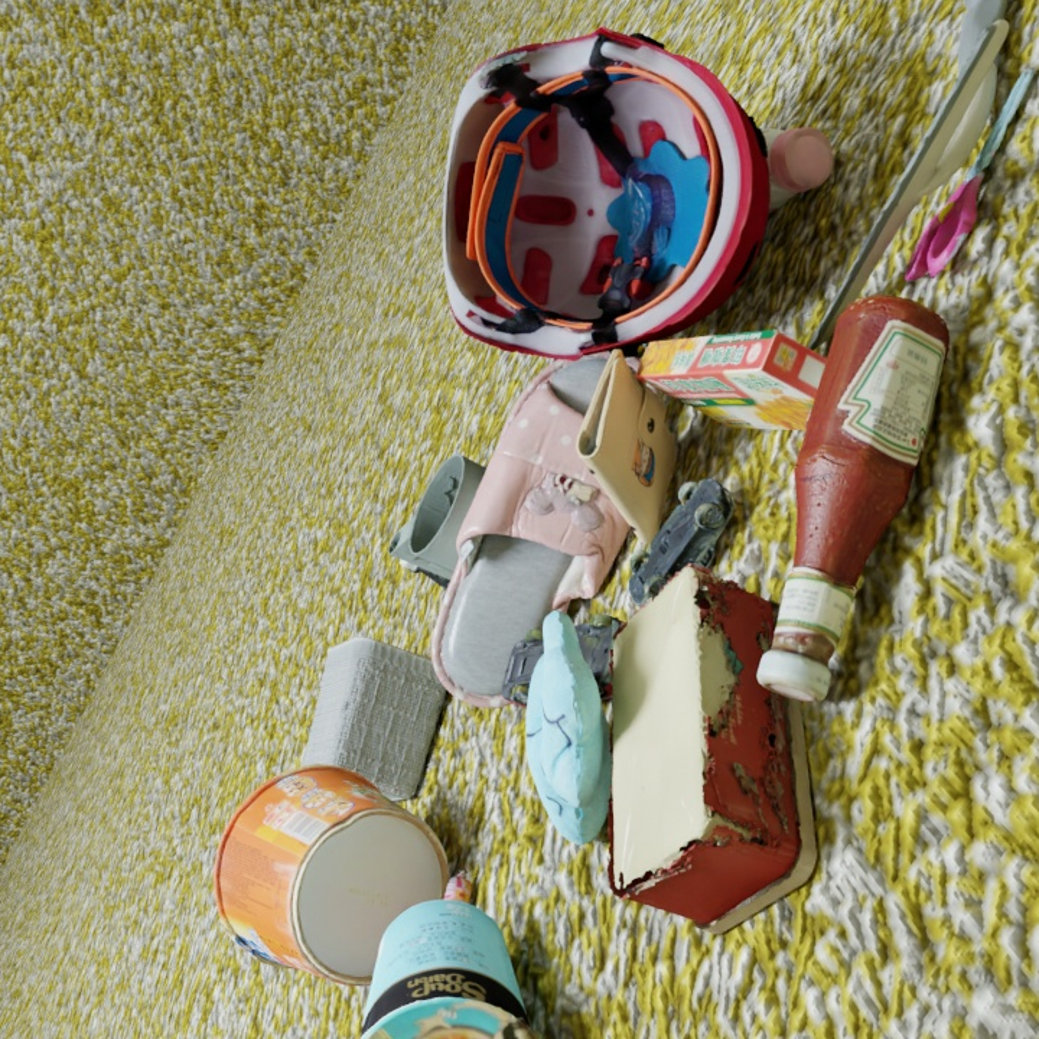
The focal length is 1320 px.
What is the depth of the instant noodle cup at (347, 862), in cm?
93.7
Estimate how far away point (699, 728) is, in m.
0.629
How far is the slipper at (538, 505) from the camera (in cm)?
93.0
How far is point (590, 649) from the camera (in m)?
0.835
